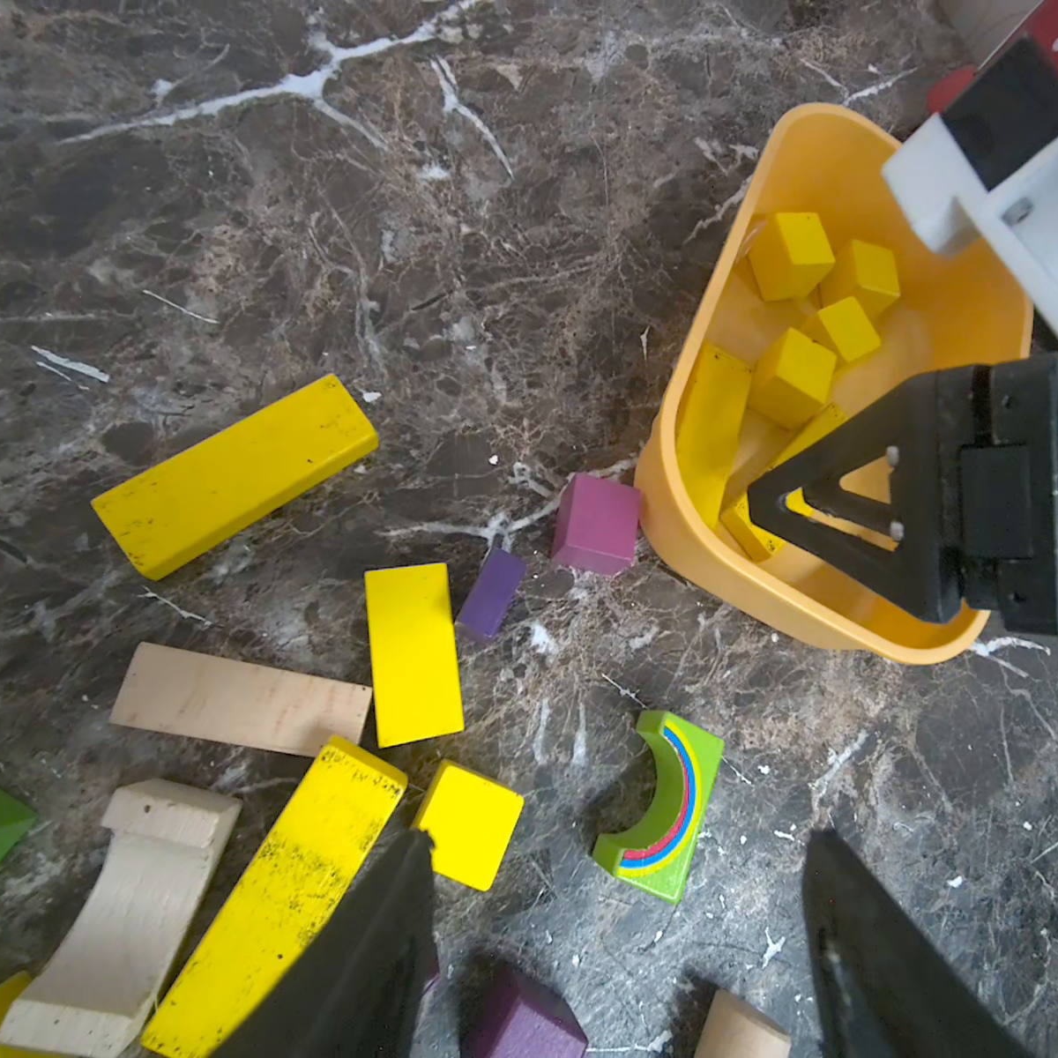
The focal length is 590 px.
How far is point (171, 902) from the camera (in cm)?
18.5
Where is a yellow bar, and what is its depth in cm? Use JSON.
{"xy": [192, 501], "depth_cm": 20.9}
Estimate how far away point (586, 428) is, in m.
0.284
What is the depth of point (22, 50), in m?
0.241
